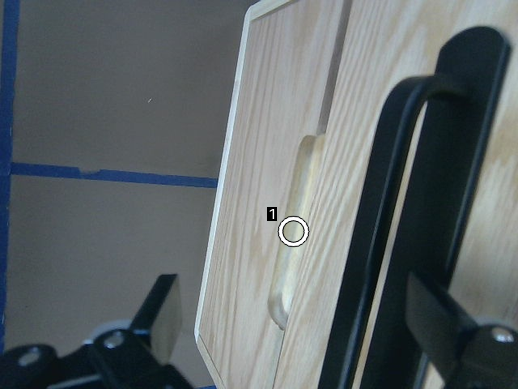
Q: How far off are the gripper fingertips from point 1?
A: It's 8.8 cm.
